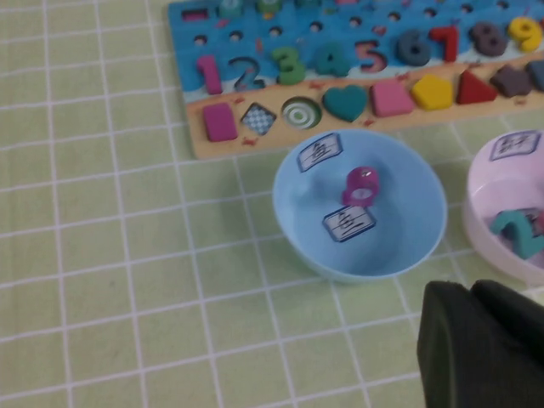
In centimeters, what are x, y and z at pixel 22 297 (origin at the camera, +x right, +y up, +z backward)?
(-17.5, -6.1, -36.5)

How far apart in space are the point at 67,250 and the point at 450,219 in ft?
0.949

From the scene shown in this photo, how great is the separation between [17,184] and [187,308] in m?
0.169

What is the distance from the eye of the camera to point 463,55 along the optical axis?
0.479 m

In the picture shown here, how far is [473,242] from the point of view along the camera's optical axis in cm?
38.4

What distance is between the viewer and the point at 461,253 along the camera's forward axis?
1.274 ft

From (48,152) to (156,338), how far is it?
7.06 inches

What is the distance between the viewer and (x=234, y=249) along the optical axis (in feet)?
1.265

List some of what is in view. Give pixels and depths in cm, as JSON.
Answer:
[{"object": "counter", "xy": [103, 256], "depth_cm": 38.0}, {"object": "light blue bowl", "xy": [400, 246], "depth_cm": 38.3}]

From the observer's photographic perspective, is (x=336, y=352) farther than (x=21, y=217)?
No

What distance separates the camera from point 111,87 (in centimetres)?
45.1

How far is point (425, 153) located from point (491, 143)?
57mm

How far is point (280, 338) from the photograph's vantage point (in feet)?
1.172

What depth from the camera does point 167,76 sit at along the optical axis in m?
0.459

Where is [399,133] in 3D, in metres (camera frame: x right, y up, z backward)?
(0.106, 0.064, -0.436)

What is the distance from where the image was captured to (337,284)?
375mm

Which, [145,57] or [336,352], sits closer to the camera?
[336,352]
